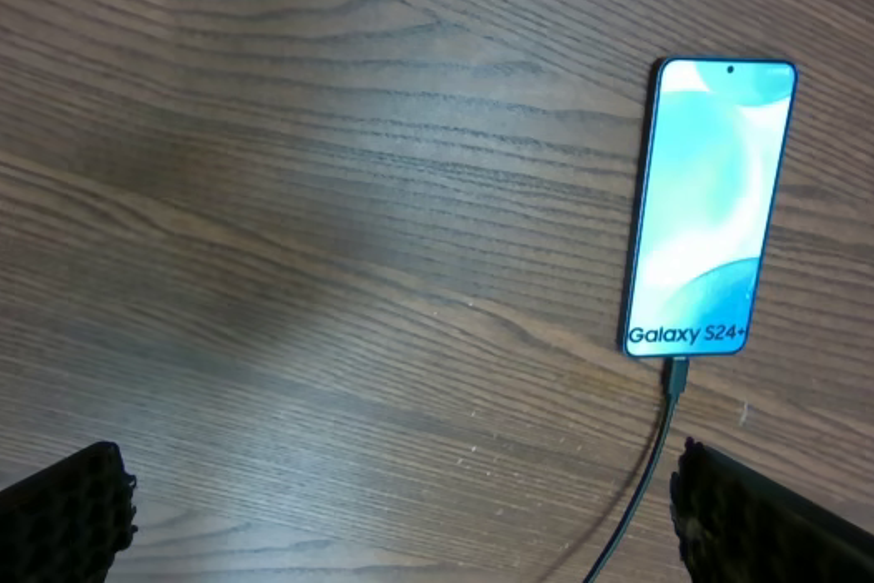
Input: how long the phone in real life
Tell me briefly.
Output: Probably 15.7 cm.
